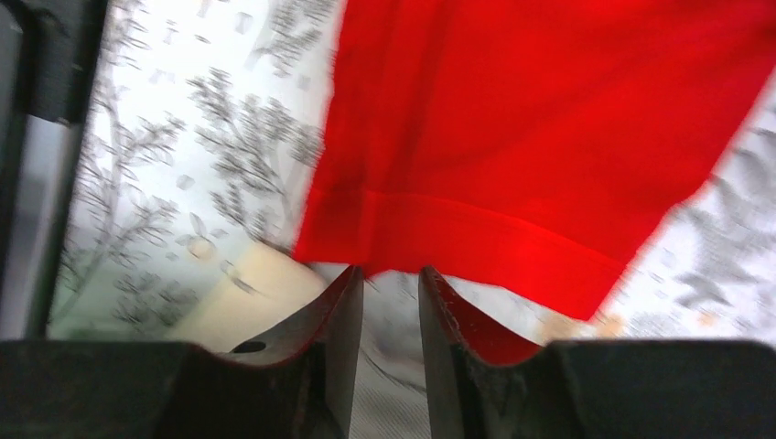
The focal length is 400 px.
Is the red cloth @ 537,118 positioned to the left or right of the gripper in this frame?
For the red cloth @ 537,118, it's right.
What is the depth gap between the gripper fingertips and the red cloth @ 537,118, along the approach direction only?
It's 2.4 in.
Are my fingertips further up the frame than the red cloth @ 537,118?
No.
